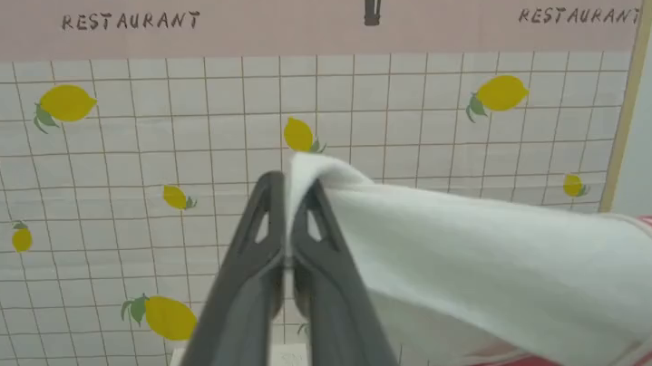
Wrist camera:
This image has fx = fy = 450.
Prompt: Seen from the camera, which is farther off, pixel (x=486, y=70) or pixel (x=15, y=22)?
Response: It would be pixel (x=486, y=70).

Prompt: the depth at the backdrop @ (x=199, y=144)?
Response: The camera is 59.1 cm from the backdrop @ (x=199, y=144).

Prompt: Taking depth into account, what's the distance between the backdrop @ (x=199, y=144) and pixel (x=586, y=27)?
Response: About 54.5 cm, straight-line.

Prompt: closer one? pixel (x=490, y=182) / pixel (x=181, y=145)
Response: The closer one is pixel (x=181, y=145).

Prompt: So how far away from us is pixel (x=173, y=132) in this picture?
Response: Roughly 57.8 cm from the viewpoint.

Prompt: Please estimate how far pixel (x=131, y=221) lies from pixel (x=173, y=132).
Response: ~15.1 cm

Prompt: How far does pixel (x=131, y=221) lie from the point of view of this shot?
Response: Depth: 61.8 cm.

